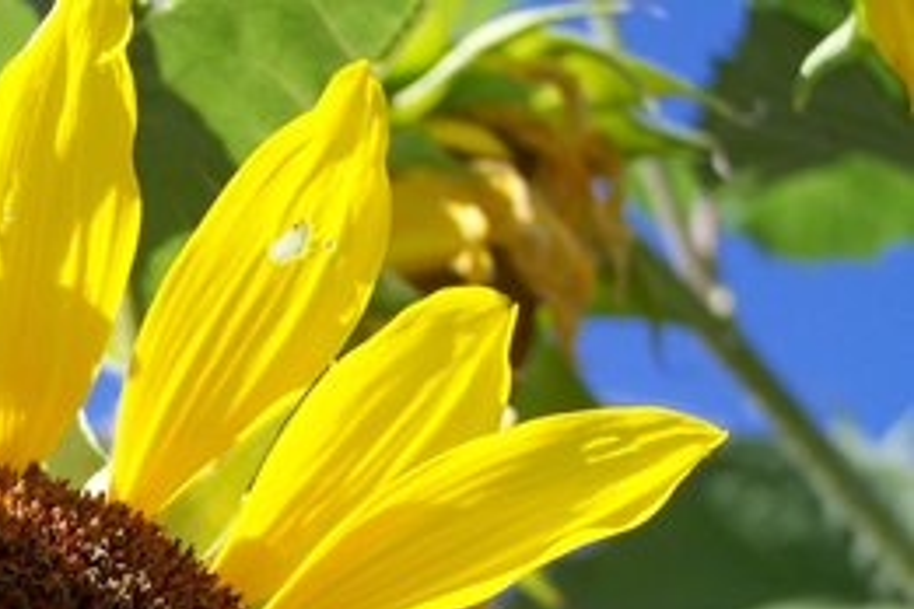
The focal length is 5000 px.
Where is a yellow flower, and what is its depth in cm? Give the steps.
Position in the image: (516, 201)
Opposite edges: (418, 285), (604, 124)
Apparent span = √((604 − 418)² + (285 − 124)²) = 246 px
Real span ≈ 2.4 cm
Depth = focal length × real span / apparent span = 5000 × 2.4 / 246 = 48.8 cm
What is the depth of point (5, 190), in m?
0.414
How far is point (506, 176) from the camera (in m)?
0.488
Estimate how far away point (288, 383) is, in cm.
42.5
